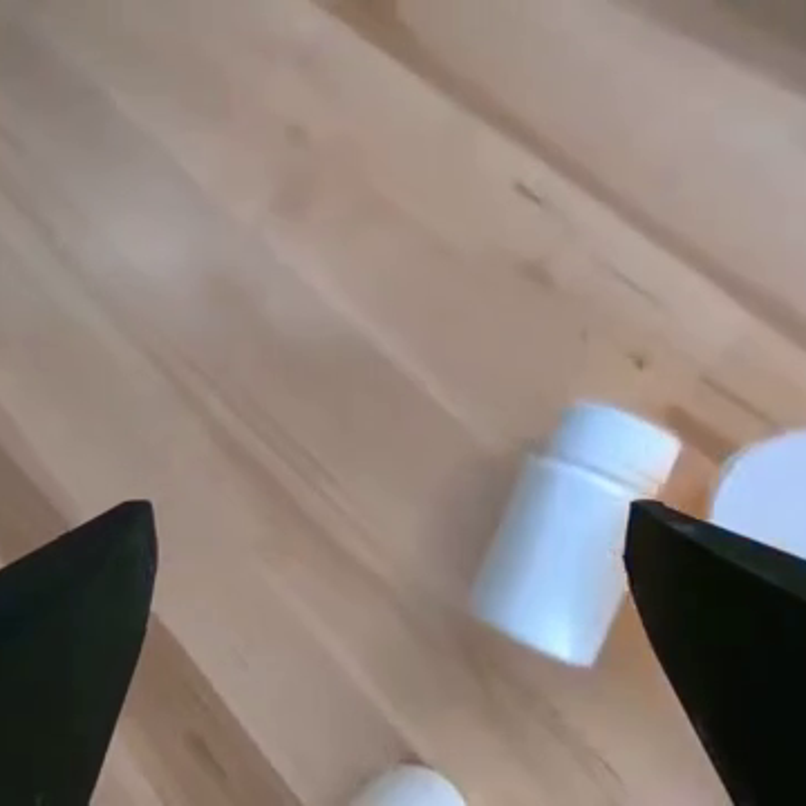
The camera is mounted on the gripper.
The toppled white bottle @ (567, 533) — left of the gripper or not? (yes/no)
No
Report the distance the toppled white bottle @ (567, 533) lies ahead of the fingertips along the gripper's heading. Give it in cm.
7.9
